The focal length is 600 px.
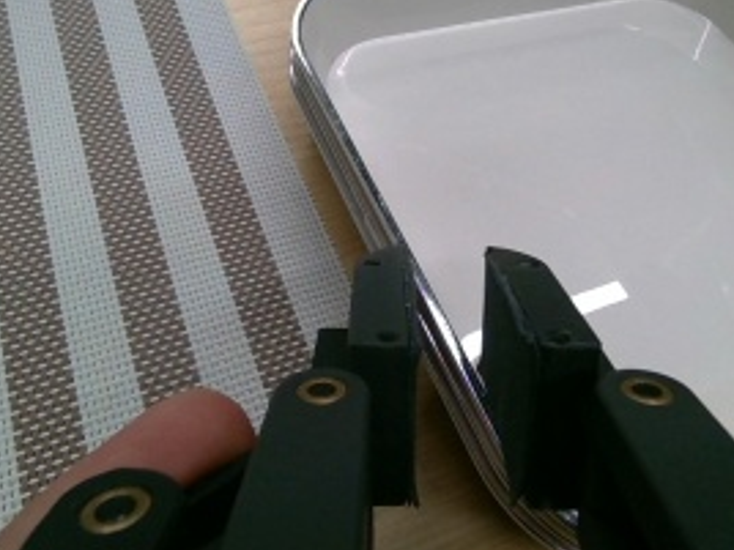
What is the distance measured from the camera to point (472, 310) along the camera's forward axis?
125 mm

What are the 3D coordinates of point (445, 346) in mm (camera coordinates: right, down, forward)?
(12, 11, 92)

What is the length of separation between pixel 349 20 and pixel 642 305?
0.349 ft

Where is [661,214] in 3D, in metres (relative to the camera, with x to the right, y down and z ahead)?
(0.080, -0.016, 0.158)

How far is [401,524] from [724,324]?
0.09 meters

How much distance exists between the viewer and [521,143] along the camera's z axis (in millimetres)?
161

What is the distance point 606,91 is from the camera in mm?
176

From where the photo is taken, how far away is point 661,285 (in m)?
0.14

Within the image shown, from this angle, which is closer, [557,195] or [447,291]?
[447,291]

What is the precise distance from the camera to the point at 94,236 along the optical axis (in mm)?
137

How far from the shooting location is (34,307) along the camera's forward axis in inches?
4.97

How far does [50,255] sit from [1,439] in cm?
4.0

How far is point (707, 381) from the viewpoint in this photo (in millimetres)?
129

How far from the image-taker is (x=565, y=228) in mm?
147

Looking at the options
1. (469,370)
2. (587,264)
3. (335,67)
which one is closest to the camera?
(469,370)

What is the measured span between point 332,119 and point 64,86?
87 millimetres

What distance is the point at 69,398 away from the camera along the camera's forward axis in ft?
0.39

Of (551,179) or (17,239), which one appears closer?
(17,239)

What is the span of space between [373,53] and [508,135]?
45 millimetres

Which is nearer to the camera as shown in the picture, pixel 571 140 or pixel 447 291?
pixel 447 291

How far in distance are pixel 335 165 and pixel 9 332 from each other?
0.243 ft

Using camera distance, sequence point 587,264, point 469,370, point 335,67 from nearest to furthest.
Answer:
1. point 469,370
2. point 587,264
3. point 335,67

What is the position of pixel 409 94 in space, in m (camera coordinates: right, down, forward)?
(0.012, -0.050, 0.164)
